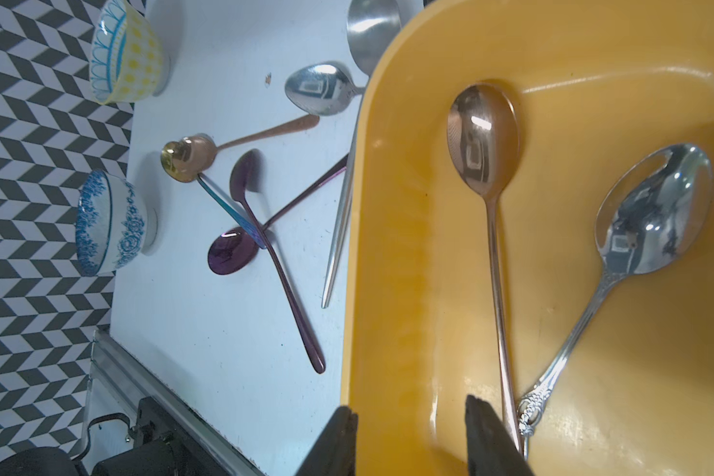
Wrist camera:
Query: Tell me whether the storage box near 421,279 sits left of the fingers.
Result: No
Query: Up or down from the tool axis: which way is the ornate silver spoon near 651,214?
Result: Up
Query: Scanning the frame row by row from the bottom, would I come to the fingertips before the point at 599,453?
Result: No
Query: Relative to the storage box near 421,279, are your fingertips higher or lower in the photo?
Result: Lower
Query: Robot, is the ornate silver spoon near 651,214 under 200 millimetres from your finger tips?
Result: Yes
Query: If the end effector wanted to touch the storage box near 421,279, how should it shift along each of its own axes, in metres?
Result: Right: 0.016 metres, down: 0.021 metres and forward: 0.096 metres
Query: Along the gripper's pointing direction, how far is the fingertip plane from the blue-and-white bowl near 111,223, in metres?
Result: 0.256 metres
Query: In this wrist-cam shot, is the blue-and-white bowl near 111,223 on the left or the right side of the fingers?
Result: Left
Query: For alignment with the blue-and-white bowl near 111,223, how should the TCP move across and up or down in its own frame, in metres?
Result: Left: 0.312 metres and down: 0.064 metres
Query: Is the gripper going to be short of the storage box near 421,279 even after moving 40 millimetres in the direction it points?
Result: Yes
